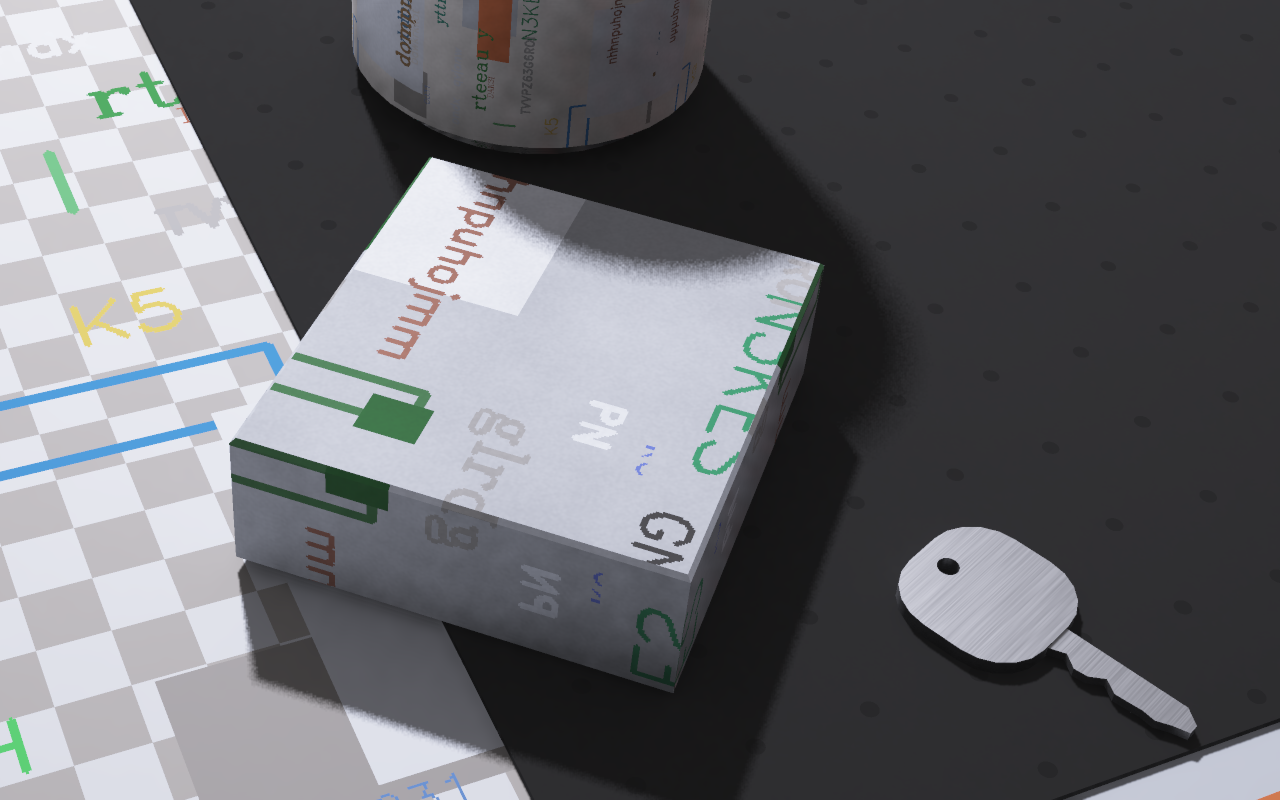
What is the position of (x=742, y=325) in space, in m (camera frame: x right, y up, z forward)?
(0.018, 0.013, 0.361)

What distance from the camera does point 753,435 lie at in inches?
13.48

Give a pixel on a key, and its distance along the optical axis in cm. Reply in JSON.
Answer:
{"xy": [1016, 618], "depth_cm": 35.0}

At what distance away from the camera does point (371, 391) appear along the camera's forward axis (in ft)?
1.11

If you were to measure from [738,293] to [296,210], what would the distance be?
0.10 metres

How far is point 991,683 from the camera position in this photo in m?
0.34

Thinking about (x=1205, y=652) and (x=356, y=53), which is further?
(x=356, y=53)

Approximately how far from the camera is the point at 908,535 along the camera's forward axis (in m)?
0.37

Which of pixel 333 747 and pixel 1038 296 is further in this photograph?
pixel 1038 296

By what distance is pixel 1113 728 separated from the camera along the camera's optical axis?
0.34 m

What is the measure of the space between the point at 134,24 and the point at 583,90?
0.11 metres

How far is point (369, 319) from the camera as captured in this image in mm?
353

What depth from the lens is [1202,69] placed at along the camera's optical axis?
1.599 feet

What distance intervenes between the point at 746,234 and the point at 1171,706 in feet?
0.45

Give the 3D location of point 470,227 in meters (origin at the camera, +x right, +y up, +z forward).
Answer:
(-0.031, 0.031, 0.374)

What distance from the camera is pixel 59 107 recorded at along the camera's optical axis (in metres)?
0.44

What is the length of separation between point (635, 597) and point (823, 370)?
9.0cm
